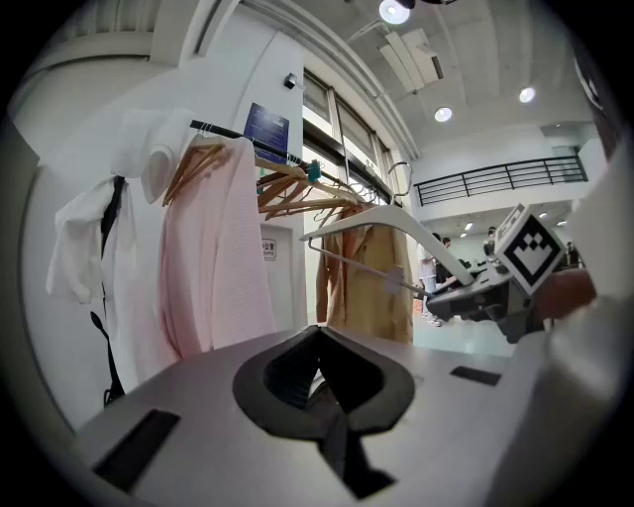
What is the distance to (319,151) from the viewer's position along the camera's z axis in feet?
5.088

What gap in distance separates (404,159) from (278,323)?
464.2 cm

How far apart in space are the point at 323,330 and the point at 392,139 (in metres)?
4.407

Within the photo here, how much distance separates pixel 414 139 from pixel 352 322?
528.3 centimetres

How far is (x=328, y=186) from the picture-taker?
50.2 cm

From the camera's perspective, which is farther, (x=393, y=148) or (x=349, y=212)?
(x=393, y=148)

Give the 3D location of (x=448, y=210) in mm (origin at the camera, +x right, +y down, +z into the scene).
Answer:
(3476, -1110, 3135)

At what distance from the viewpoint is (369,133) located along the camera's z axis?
289.9 cm

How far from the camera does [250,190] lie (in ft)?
0.698

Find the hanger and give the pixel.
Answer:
[396, 222]

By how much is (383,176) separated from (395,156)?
99.2 centimetres

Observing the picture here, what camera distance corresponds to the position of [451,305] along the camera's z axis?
14.9cm

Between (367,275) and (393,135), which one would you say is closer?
(367,275)

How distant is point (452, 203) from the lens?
306.4 cm

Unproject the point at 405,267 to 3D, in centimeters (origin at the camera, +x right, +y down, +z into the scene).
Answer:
(37.1, 6.5, 57.0)

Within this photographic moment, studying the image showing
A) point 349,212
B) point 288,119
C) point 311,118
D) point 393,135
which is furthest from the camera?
point 393,135

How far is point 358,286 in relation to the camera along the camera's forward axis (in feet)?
2.252

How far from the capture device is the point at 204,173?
263 millimetres
